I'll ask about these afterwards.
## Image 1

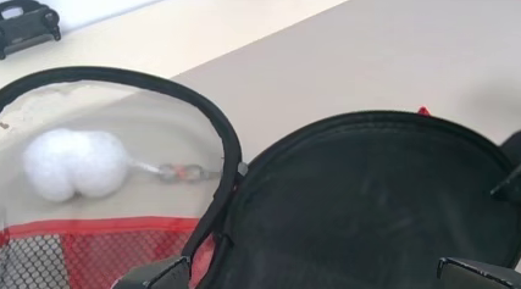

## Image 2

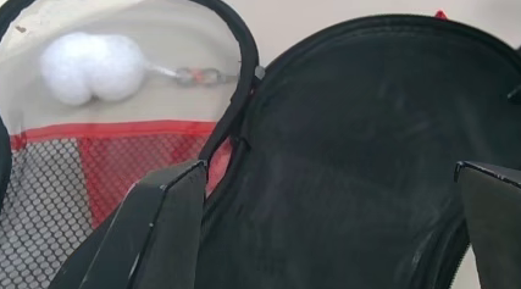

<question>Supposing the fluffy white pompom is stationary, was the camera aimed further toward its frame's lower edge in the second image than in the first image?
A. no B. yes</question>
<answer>B. yes</answer>
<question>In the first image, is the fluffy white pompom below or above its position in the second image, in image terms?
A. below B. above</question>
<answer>A. below</answer>
